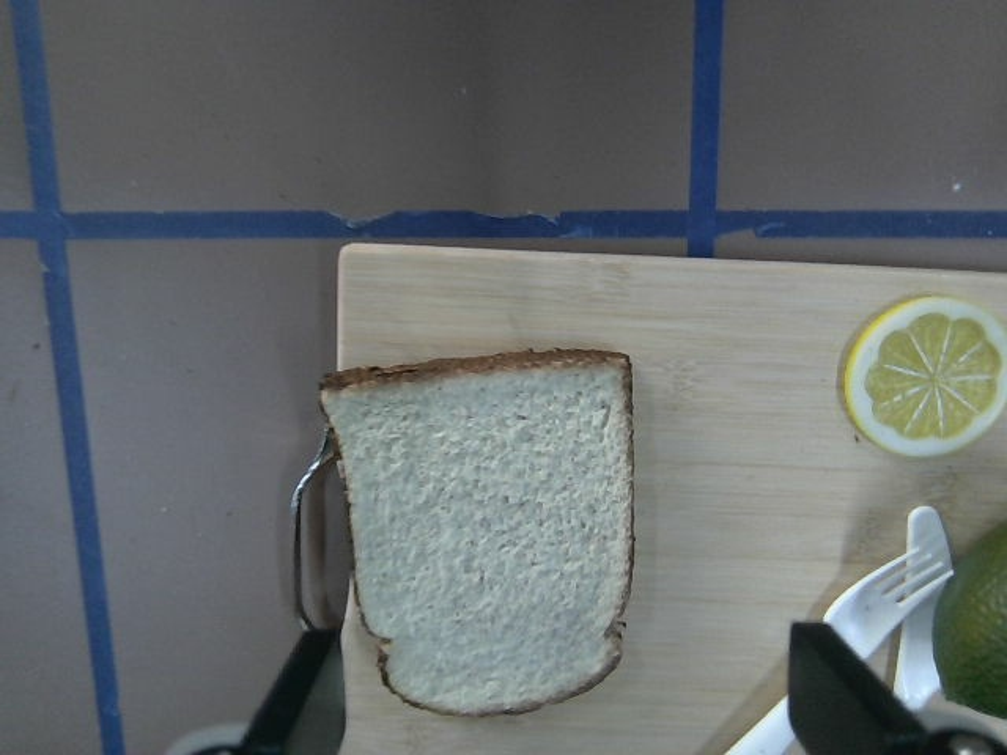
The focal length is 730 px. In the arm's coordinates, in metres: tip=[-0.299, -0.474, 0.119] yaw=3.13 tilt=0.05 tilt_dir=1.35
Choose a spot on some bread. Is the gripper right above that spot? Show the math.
Bread: pixel (488, 464)
Spot straight below the gripper: (546, 516)
Gap right in the picture ≈ -0.018 m
Gap up in the picture ≈ 0.018 m
Picture right, in the arm's axes = (cos(yaw), sin(yaw)) = (cos(3.13), sin(3.13)) = (-1.000, 0.012)
Picture up, in the arm's axes = (-sin(yaw), cos(yaw)) = (-0.012, -1.000)
Move = gap right × picture right + gap up × picture up = -0.018 × (-1.000, 0.012) + 0.018 × (-0.012, -1.000) = (0.018, -0.018) m
New position = tip + move = (-0.299, -0.474) + (0.018, -0.018) = (-0.281, -0.492) m
Length of the move = √(0.018² + (-0.018)²) = 0.025 m
Lined up (within 0.02 m)? 0.025 ≥ 0.02, so no
